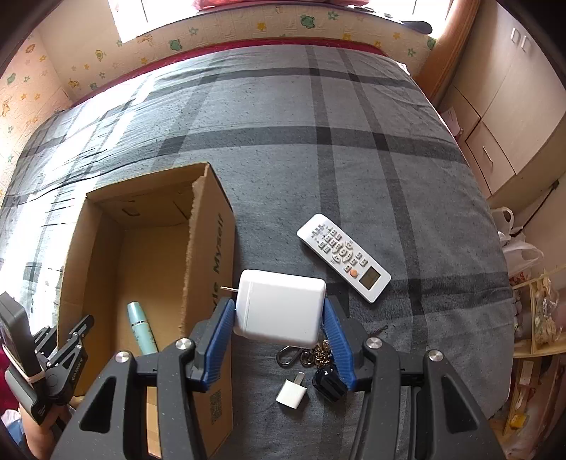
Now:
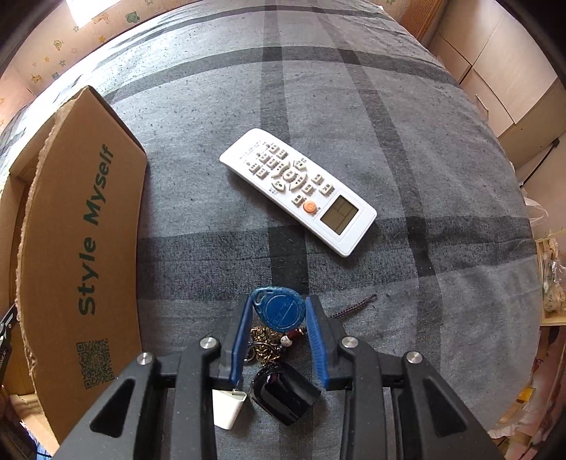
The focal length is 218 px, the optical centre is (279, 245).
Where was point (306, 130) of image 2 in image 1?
[351, 216]
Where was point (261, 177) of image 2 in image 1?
[326, 252]
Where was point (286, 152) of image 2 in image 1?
[340, 236]
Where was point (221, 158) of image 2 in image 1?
[298, 234]
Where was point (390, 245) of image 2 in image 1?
[397, 296]
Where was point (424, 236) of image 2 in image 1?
[419, 290]
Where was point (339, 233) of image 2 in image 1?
[368, 288]
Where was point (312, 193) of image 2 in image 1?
[355, 264]
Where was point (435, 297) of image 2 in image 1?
[423, 328]
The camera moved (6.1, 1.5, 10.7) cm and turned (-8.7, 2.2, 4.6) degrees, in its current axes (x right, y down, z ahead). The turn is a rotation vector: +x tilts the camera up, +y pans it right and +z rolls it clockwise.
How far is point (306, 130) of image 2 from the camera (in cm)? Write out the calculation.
In image 1: (351, 216)
Lens distortion: too large to triangulate
Depth ≈ 18.7 cm
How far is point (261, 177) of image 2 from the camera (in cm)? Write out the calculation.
In image 1: (326, 252)
Lens distortion: small
With the camera's turn undone = (326, 252) rotated by (8.7, -2.2, -4.6) degrees = (317, 215)
Parallax in x = 317 − 261 = 56 px
Pixels from centre = 317 − 279 = 38 px
Depth = (focal length × move right − pixels from centre × move ahead) / parallax = (218 × 6.1 − 38 × 10.7) / 56 = (1329.8 − 406.6) / 56 = 923.2 / 56 = 16.5 cm
